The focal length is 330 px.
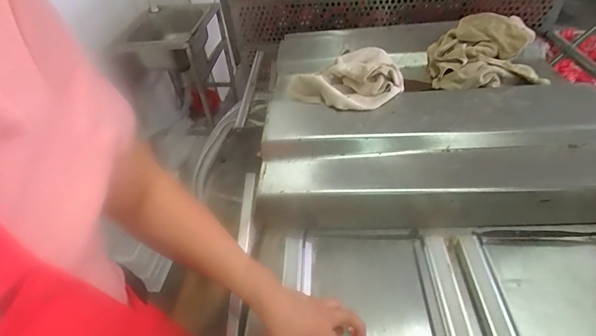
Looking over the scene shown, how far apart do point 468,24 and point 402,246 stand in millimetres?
549

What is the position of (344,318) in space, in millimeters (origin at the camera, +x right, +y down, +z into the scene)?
(63, 204, 446)

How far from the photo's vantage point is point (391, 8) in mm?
1157

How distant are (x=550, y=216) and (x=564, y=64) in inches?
52.77

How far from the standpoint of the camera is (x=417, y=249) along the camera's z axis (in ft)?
1.804

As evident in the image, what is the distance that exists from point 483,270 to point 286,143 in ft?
1.273

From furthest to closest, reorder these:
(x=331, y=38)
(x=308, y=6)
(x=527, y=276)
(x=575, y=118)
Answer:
(x=308, y=6)
(x=331, y=38)
(x=575, y=118)
(x=527, y=276)

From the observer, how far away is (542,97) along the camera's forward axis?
0.602 metres

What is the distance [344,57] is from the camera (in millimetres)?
745

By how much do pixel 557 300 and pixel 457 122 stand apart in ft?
1.037

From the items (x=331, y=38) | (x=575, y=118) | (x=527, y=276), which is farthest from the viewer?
(x=331, y=38)

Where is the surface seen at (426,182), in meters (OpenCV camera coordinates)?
(0.216, 0.025, 0.554)

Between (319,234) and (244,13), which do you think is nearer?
(319,234)

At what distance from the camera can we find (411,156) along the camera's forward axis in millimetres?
601

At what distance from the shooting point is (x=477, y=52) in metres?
0.726

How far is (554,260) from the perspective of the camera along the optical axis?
525 millimetres

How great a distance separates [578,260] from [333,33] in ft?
2.695

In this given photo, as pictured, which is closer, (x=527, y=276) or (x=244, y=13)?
(x=527, y=276)

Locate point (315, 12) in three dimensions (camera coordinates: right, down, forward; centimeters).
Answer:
(6.5, -57.0, 120.5)

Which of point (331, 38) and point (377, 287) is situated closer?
point (377, 287)

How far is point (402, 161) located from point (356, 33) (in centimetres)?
61.5

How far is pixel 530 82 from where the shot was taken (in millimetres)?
669

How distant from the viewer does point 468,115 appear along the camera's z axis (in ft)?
2.013
